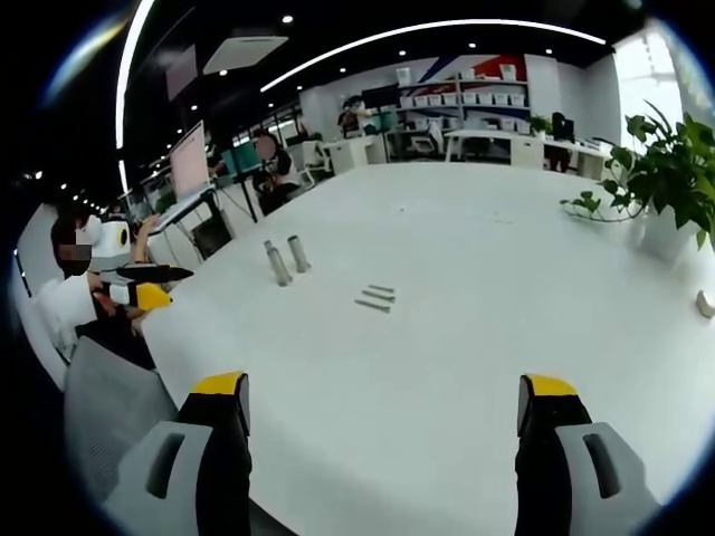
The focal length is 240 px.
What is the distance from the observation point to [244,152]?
5.117 feet

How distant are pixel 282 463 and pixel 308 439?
39 mm

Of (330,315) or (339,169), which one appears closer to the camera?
(330,315)

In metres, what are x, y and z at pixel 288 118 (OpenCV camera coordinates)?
(-2.157, -3.973, 4.900)

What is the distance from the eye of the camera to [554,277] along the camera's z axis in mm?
277

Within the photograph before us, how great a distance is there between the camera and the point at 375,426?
0.180 metres

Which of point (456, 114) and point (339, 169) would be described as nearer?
point (339, 169)

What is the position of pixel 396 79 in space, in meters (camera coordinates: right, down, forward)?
(0.523, -4.269, 3.936)

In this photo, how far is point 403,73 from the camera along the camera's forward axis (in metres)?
3.771

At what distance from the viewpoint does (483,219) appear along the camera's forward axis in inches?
17.92

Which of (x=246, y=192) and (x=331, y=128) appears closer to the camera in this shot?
(x=246, y=192)

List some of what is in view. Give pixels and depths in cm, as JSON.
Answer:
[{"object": "metal pins", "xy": [276, 266], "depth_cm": 37.9}]

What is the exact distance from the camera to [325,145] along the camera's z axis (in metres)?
3.194

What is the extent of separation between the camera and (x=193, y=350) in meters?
0.287

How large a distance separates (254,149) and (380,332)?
1962 mm

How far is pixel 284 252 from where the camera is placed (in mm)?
488

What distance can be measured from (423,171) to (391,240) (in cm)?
56.5

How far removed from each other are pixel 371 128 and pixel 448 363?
4215 millimetres
